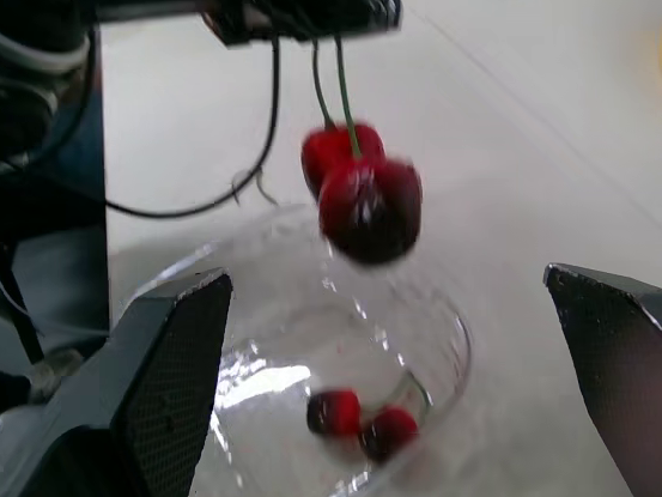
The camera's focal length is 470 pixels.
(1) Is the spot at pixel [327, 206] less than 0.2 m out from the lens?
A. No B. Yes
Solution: B.
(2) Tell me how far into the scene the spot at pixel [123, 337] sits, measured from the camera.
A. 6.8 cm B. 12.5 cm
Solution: A.
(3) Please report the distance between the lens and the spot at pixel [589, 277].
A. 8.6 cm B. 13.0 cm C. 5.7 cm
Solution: A.
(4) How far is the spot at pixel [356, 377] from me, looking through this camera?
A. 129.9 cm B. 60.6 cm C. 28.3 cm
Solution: C.
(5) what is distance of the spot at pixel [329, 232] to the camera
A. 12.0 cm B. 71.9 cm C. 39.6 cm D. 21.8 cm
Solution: A.
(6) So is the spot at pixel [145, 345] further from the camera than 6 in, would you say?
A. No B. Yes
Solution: A.
